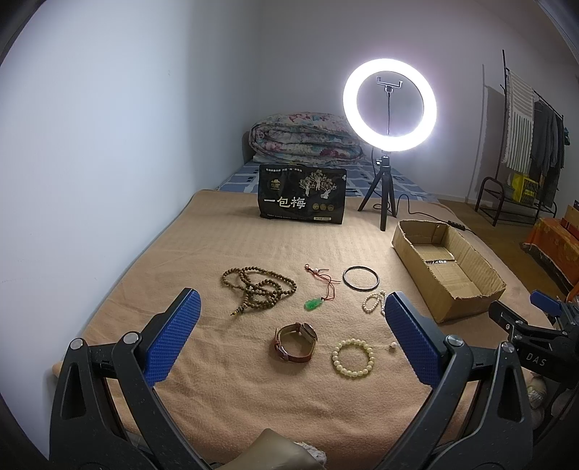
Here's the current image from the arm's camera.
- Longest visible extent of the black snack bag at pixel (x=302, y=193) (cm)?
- About 23.4 cm.
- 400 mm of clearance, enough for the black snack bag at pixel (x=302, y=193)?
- yes
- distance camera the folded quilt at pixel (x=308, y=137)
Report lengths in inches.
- It's about 49.6 in away.
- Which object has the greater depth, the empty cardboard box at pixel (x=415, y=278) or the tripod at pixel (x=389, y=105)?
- The tripod, I'd say.
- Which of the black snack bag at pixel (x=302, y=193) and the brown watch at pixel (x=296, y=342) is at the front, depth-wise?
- The brown watch is nearer.
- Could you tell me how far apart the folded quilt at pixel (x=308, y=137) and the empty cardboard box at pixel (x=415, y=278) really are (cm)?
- 110.3 cm or so.
